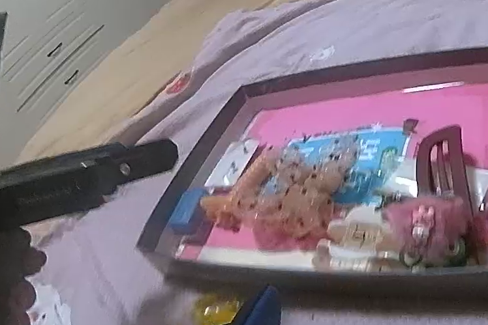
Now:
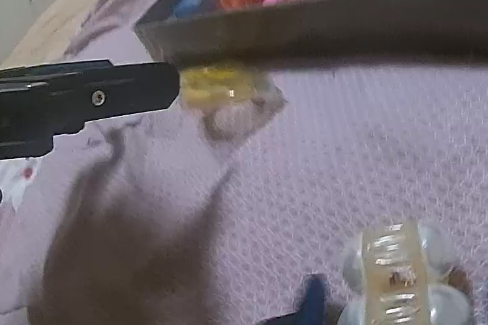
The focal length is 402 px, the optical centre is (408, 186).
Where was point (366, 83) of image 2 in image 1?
out of view
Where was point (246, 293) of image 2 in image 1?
out of view
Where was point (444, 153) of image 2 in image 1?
out of view
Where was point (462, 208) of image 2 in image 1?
out of view
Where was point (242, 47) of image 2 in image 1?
[235, 284]
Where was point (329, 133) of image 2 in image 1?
out of view
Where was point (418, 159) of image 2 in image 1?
out of view
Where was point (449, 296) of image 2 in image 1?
out of view
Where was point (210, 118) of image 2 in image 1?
out of view
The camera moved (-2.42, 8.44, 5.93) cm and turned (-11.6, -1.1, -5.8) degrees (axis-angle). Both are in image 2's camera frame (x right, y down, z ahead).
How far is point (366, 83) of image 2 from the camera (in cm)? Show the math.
Match in image 1: out of view, so can't triangulate
Estimated depth: about 18.3 cm
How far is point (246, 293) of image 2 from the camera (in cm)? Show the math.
Match in image 1: out of view, so can't triangulate
Estimated depth: about 13.6 cm
